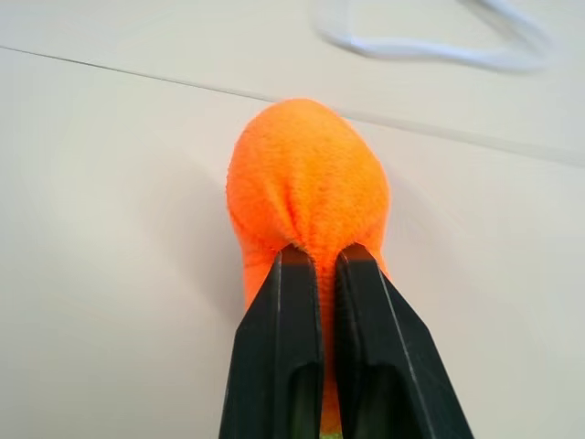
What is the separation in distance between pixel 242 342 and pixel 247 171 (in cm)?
4.9

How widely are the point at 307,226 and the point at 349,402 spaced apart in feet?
0.122

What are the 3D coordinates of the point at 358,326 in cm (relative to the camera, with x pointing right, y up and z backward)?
(1.3, -1.9, -6.3)

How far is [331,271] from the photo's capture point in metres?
0.080

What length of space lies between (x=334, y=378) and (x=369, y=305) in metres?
0.021

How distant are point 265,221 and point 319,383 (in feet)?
0.138

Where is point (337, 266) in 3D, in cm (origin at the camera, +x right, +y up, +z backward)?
(1.1, -1.0, -7.7)

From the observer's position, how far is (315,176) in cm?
8.9

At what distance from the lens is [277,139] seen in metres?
0.096

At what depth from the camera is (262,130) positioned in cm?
10.1

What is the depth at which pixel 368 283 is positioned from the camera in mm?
71

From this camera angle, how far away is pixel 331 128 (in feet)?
0.328

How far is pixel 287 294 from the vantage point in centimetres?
6.8

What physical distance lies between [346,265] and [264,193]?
0.095ft

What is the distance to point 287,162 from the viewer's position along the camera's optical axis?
91 mm

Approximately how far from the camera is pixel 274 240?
0.089 meters

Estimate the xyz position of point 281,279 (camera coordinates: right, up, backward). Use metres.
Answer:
(-0.001, -0.012, -0.072)

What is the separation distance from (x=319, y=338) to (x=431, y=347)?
0.019 metres
